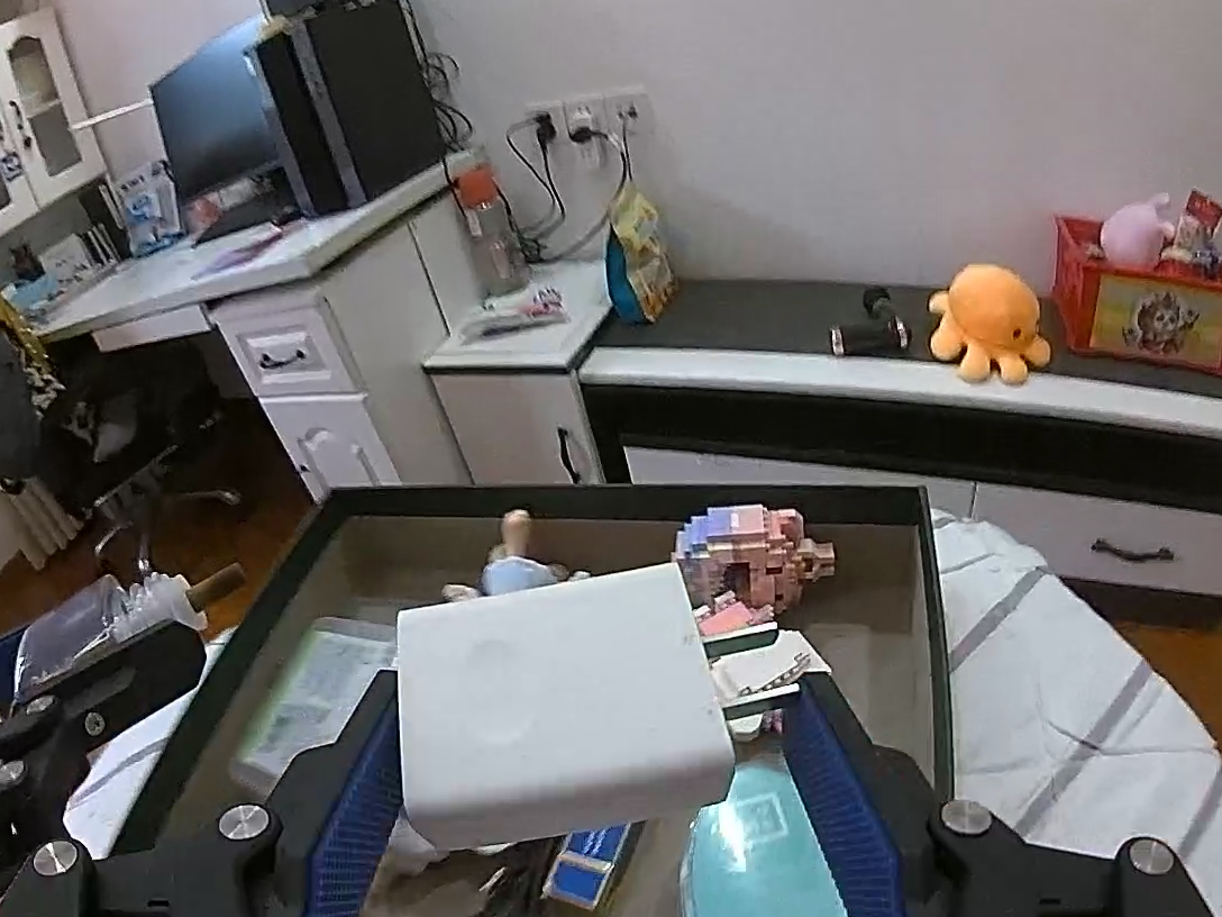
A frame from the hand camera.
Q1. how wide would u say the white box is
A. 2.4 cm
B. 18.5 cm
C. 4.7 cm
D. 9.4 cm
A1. C. 4.7 cm

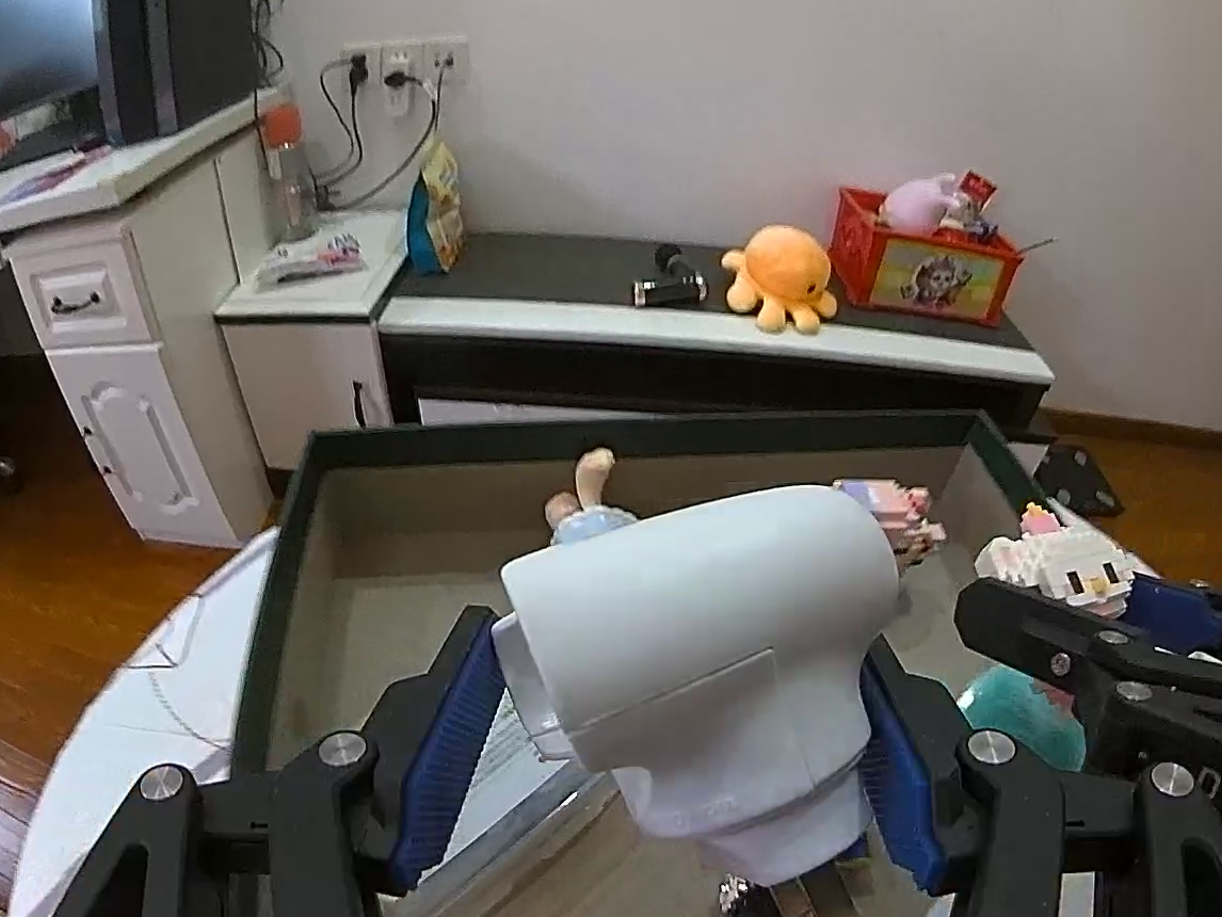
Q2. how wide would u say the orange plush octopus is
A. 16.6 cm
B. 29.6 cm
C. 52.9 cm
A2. A. 16.6 cm

